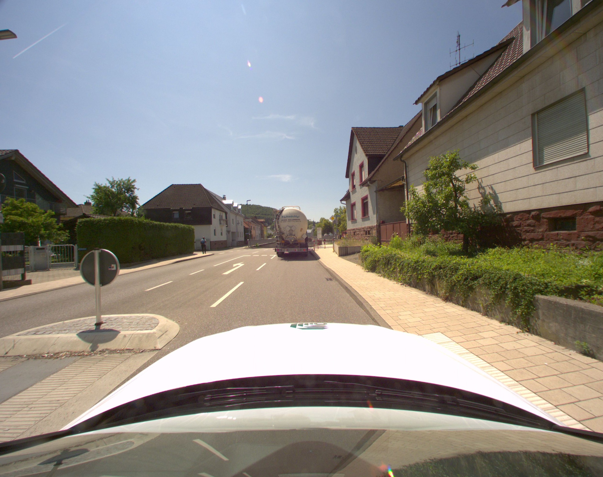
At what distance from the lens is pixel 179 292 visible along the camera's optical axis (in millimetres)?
6649

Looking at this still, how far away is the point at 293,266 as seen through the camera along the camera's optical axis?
1239cm

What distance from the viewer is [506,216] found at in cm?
628

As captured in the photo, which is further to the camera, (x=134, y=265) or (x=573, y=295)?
(x=134, y=265)

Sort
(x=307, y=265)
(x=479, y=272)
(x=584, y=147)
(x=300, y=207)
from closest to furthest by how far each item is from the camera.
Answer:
(x=479, y=272), (x=584, y=147), (x=307, y=265), (x=300, y=207)

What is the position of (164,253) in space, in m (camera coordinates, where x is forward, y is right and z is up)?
(16.60, -10.36, -1.14)

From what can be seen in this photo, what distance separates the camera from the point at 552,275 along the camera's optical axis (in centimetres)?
361

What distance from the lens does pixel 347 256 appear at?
49.4 feet

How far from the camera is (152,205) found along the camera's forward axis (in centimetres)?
3565

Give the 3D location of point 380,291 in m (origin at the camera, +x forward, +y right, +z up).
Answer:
(5.64, 1.86, -1.33)

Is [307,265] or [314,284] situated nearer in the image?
[314,284]

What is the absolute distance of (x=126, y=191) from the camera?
23209mm

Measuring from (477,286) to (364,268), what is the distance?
503cm

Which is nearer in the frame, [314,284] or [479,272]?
[479,272]

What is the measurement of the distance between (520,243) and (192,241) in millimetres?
22919

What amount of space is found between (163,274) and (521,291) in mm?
11926

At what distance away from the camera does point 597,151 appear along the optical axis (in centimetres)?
438

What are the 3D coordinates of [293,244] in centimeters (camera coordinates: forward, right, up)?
(1896, -100, -58)

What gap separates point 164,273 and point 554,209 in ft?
44.7

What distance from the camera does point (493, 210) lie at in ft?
21.2

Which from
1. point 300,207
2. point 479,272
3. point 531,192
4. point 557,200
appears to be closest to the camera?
point 479,272

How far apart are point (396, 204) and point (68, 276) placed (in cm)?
1821

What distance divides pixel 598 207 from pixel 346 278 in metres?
5.77
